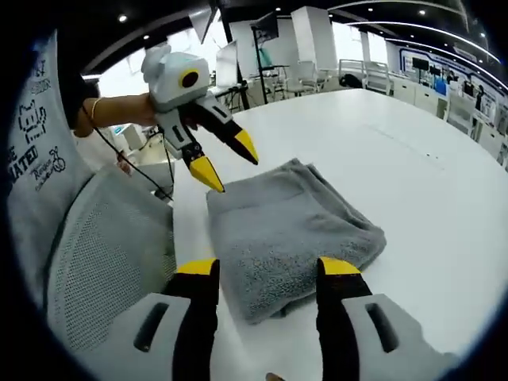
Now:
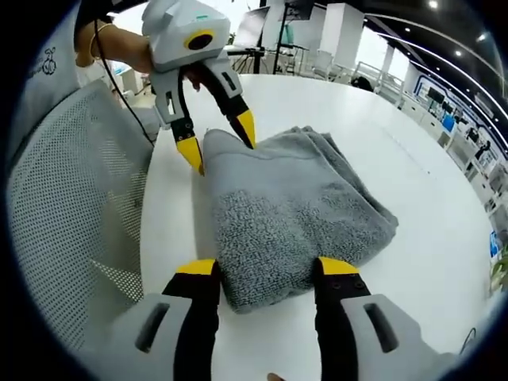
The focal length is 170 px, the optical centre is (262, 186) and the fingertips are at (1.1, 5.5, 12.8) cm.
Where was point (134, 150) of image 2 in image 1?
[155, 214]
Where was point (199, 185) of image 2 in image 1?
[211, 237]
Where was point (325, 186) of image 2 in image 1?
[309, 218]
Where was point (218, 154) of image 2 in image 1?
[218, 213]
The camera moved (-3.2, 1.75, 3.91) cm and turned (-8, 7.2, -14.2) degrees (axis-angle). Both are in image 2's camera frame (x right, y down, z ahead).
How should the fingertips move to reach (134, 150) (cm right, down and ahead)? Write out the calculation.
In image 1: (155, 214)
Lens distortion: too large to triangulate
Depth by eye ≈ 20.0 cm
Right of the camera ≈ -19.7 cm
Down from the camera ≈ -5.5 cm
Offset = (right, down, depth) − fingertips = (-19.7, -5.5, 20.0) − (1.1, 5.5, 12.8) = (-20.8, -11.0, 7.2) cm
Would closing now pinch that exact spot? no
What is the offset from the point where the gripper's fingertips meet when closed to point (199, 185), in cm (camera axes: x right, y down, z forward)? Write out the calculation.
In image 1: (211, 237)
Lens distortion: too large to triangulate
Depth by eye ≈ 19.3 cm
Right of the camera ≈ -7.6 cm
Down from the camera ≈ -0.1 cm
Offset = (right, down, depth) − fingertips = (-7.6, -0.1, 19.3) − (1.1, 5.5, 12.8) = (-8.7, -5.6, 6.5) cm
Would closing now pinch that exact spot? no
